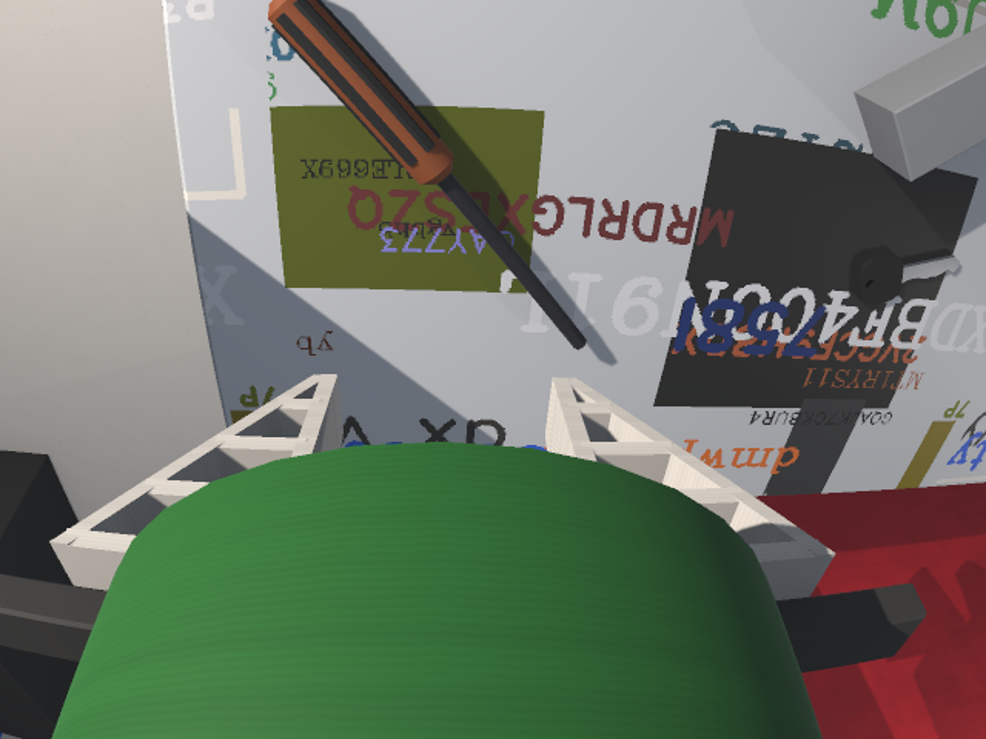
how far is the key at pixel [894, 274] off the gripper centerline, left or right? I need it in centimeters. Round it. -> Right: 17 cm
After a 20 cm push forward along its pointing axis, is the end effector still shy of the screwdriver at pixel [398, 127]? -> No
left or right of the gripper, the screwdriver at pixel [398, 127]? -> Left
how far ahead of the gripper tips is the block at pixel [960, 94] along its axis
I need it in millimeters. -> Roughly 90 mm
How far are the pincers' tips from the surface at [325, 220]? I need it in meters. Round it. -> Roughly 0.12 m
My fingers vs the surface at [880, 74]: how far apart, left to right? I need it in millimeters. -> Right: 144 mm
